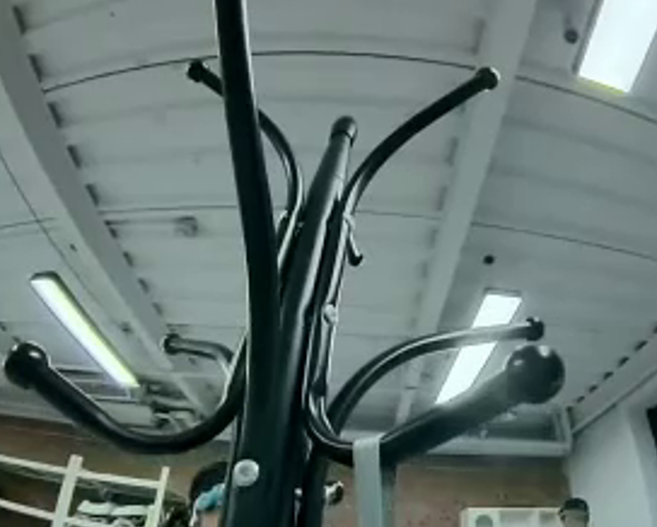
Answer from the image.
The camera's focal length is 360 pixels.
For this image, is point 409,305 less than 1 m away from the camera? Write 1 for yes and 0 for no. -> 0
Need depth of the curved hook at 518,375 from the camera. -> Around 0.11 m
Which is nearer to the camera, would you say: point 530,177 or point 551,508? -> Point 530,177
Determine the distance from the curved hook at 518,375 to point 551,508. -> Around 3.84 m
Point 530,177 is how far from point 158,472? -> Around 3.95 m
Depth estimate for point 158,472, please. -> Around 3.17 m
